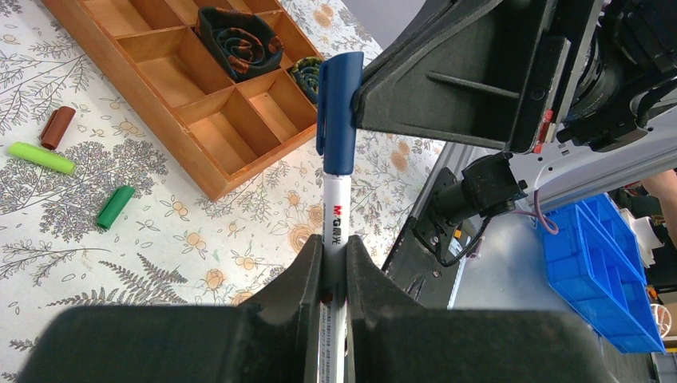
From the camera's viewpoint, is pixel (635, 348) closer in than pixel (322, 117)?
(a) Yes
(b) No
b
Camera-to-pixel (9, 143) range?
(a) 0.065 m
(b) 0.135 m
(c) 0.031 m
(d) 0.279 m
d
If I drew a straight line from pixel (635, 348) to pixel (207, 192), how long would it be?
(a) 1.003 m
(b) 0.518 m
a
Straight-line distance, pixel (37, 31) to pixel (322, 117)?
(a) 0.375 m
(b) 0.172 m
a
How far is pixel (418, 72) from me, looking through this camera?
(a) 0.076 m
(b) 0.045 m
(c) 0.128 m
c
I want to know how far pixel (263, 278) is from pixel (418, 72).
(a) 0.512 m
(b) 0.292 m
b
